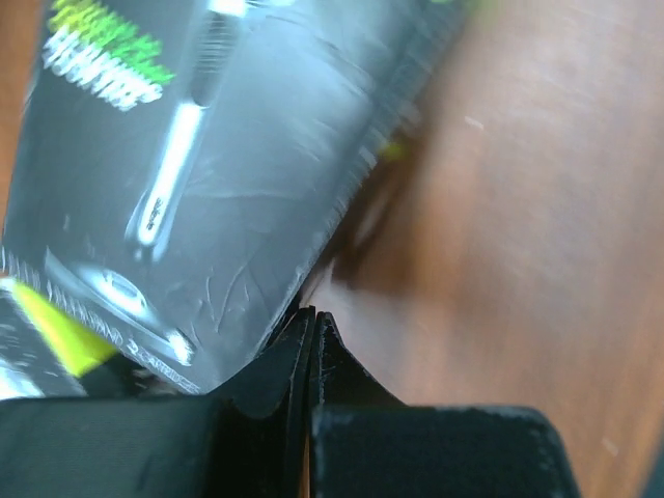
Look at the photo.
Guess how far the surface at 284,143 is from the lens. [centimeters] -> 9.9 cm
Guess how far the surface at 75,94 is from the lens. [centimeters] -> 10.8 cm
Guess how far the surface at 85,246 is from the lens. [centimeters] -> 11.7 cm
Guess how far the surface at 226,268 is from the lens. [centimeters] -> 11.0 cm
